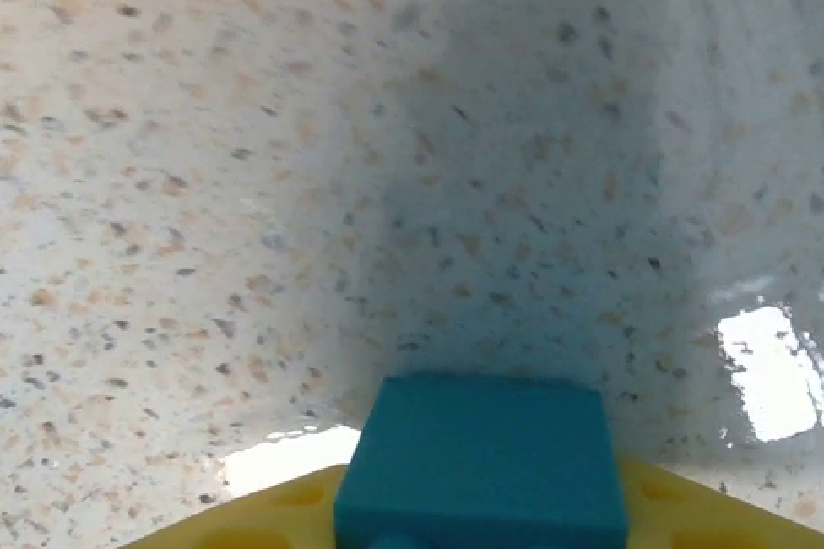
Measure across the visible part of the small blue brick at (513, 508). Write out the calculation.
Real size ≈ 3.0 cm
Opposite edges: (339, 493), (627, 519)
Size in the image = √((627 - 339)² + (519 - 493)²) = 289 px
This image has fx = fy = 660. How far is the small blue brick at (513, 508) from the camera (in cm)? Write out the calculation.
Depth = focal length · real size / size in the image = 660 · 3.0 / 289 = 6.9 cm
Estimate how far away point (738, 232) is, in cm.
8.9
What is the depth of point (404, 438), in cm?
8.1
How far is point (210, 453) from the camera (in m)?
0.109
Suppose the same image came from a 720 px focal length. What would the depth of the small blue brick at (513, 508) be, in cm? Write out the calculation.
Depth = focal length · real size / size in the image = 720 · 3.0 / 289 = 7.5 cm
